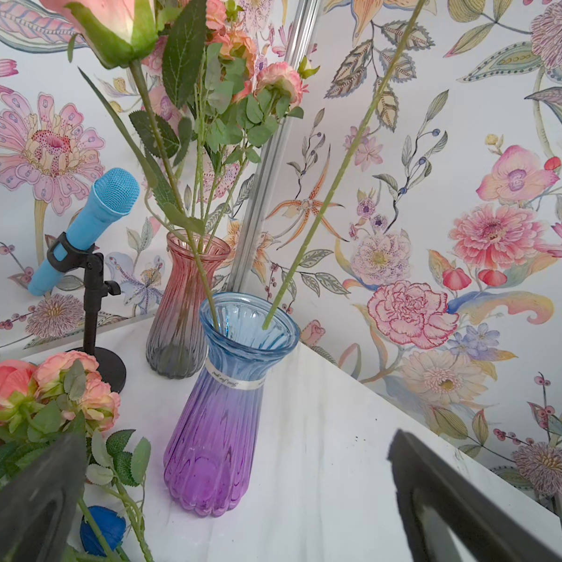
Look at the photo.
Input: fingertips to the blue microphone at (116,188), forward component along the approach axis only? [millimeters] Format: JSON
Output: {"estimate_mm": 291}
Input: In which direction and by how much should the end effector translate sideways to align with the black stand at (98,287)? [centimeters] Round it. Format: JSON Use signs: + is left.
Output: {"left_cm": 19}
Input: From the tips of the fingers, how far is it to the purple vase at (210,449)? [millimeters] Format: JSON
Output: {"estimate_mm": 260}
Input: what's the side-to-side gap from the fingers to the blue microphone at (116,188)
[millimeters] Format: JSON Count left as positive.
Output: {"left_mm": 136}
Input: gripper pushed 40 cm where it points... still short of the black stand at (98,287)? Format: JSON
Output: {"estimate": false}
